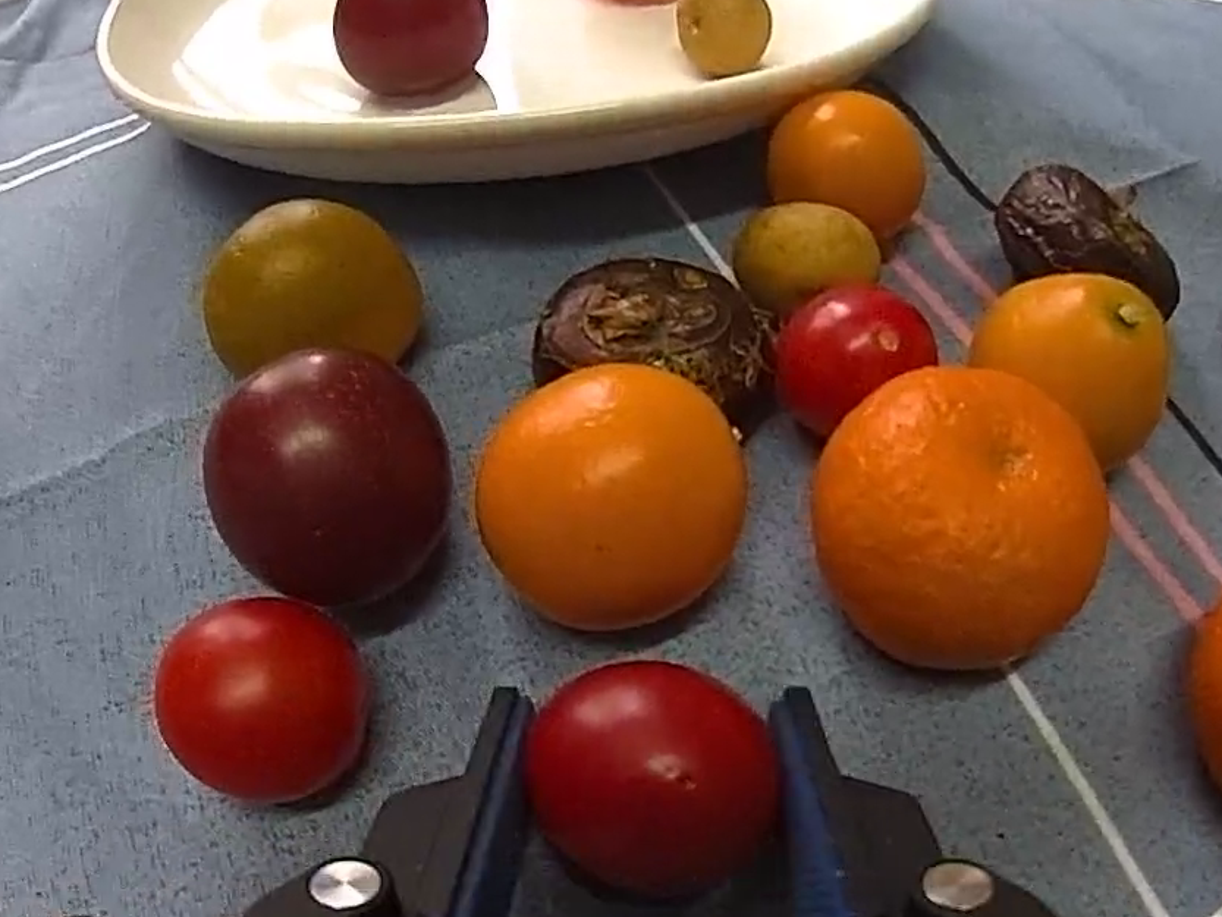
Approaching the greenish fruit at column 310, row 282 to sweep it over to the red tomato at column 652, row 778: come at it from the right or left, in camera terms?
left
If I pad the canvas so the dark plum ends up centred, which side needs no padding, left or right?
right
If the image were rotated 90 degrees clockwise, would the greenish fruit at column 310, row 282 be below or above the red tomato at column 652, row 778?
above
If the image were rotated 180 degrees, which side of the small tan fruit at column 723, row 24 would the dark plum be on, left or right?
right
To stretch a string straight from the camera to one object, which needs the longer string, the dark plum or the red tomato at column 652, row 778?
the dark plum
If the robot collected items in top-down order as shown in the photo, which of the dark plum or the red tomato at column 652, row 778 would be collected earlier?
the dark plum
